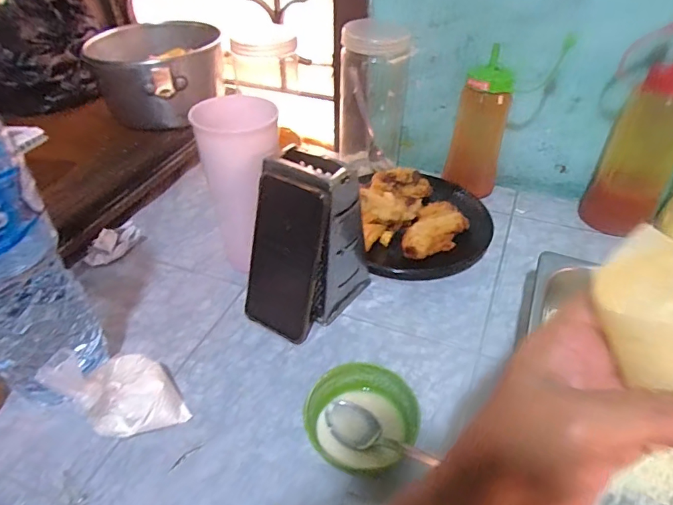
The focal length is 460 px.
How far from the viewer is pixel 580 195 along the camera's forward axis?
0.678 metres

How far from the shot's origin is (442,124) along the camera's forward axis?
0.695 m

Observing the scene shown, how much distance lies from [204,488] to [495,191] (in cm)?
55.2

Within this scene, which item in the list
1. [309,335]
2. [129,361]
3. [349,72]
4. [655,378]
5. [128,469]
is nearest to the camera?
[655,378]

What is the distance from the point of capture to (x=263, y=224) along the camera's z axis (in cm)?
46.9

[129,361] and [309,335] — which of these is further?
[309,335]

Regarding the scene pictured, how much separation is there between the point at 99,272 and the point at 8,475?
0.247 meters

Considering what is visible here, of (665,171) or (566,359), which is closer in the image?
(566,359)

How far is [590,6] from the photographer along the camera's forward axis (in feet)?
1.776

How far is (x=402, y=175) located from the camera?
0.655 metres

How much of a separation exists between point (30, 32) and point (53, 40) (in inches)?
1.42

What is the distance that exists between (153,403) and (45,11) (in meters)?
0.656

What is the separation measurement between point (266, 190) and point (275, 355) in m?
0.169

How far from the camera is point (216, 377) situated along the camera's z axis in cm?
45.5

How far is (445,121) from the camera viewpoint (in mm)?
690

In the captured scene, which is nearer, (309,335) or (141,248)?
(309,335)

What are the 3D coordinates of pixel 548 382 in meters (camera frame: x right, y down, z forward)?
(0.088, 0.054, 0.190)

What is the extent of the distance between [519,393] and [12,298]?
1.241 feet

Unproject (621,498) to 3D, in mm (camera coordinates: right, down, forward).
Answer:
(224, 194, 362)

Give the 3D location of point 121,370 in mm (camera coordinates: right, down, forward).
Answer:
(-197, 108, 421)

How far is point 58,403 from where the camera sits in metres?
0.431

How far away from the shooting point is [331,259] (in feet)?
1.526

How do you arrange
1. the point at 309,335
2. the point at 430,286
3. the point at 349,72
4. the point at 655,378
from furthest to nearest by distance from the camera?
the point at 349,72 → the point at 430,286 → the point at 309,335 → the point at 655,378
